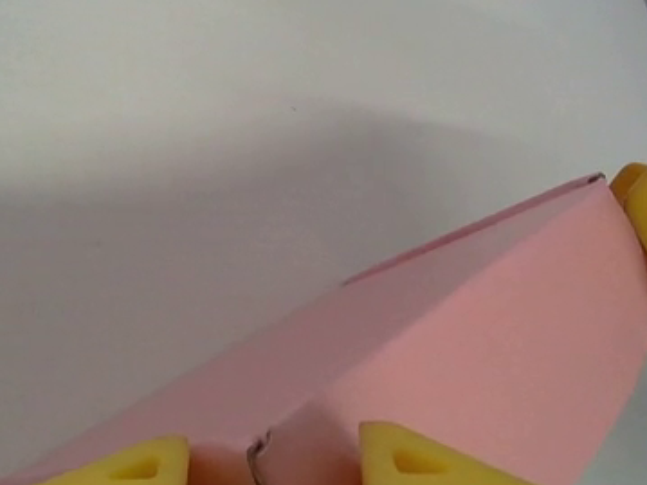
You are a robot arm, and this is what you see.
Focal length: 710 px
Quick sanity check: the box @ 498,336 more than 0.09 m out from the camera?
Yes.

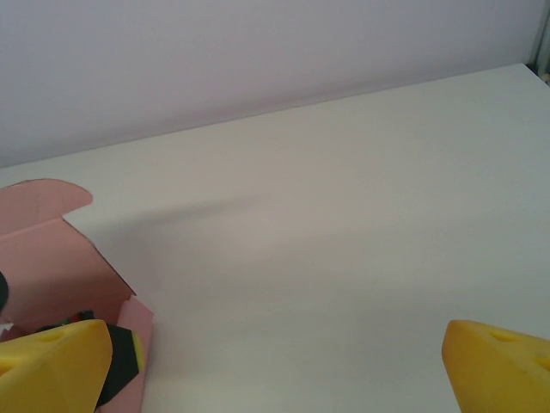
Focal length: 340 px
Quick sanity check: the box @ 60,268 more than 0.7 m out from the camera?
No.

